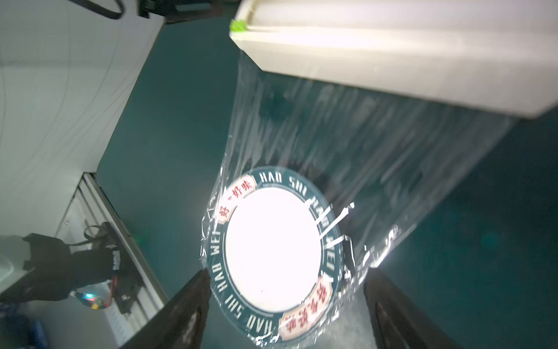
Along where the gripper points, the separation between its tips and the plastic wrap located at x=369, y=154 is 16.1 centimetres.
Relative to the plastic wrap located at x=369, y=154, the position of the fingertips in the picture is lower.
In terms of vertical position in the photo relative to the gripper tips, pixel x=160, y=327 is further down.
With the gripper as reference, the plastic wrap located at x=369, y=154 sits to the right.
